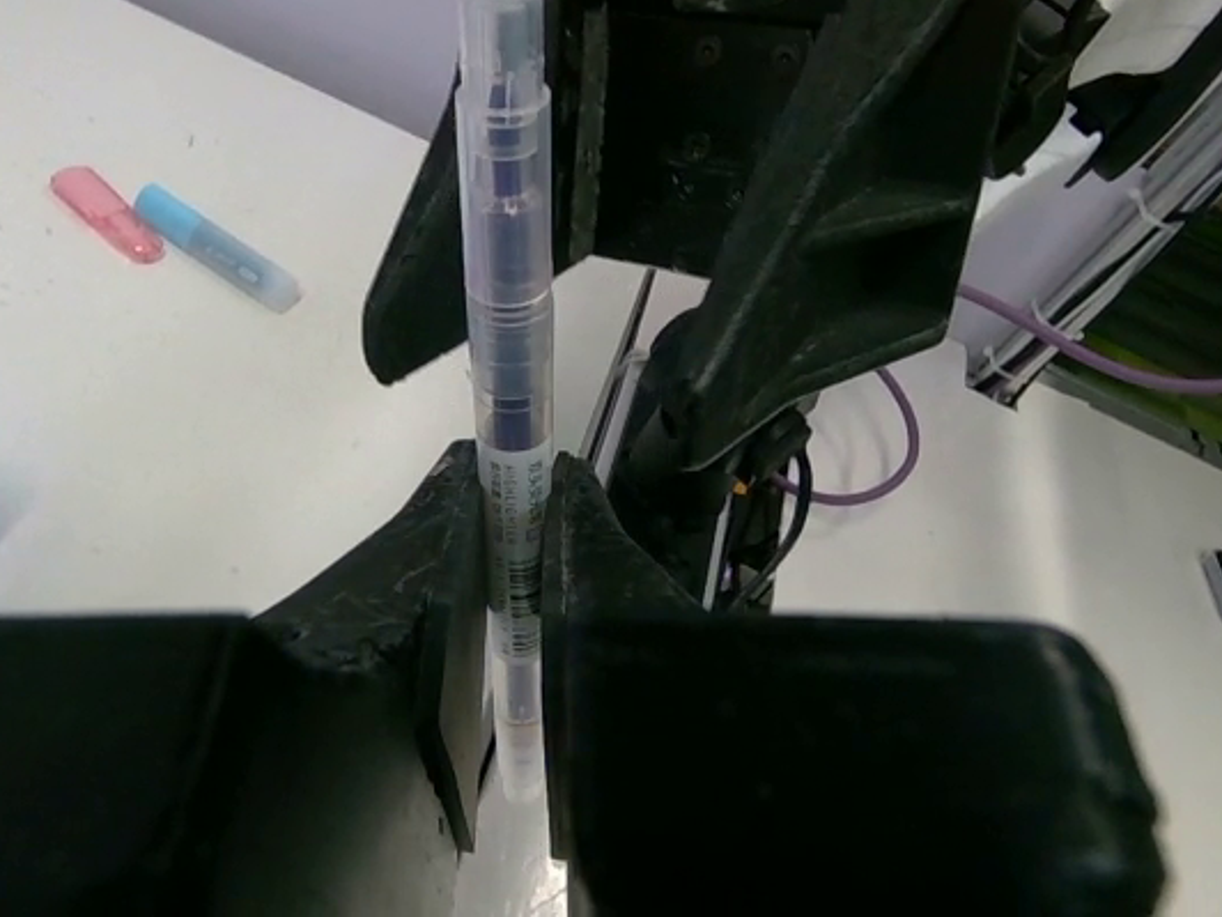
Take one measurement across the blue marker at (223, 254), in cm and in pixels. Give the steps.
Physical size ≈ 11.7 cm
Edges: (139, 197), (295, 302)
Apparent size = √((295 - 139)² + (302 - 197)²) = 188 px
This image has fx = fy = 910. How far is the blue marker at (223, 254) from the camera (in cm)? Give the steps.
Depth = focal length · physical size / apparent size = 910 · 11.7 / 188 = 56.6 cm
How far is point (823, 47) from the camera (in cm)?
12.6
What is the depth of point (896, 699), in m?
0.032
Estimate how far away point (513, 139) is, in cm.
9.4
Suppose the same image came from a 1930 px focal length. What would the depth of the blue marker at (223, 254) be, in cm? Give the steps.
Depth = focal length · physical size / apparent size = 1930 · 11.7 / 188 = 120.1 cm
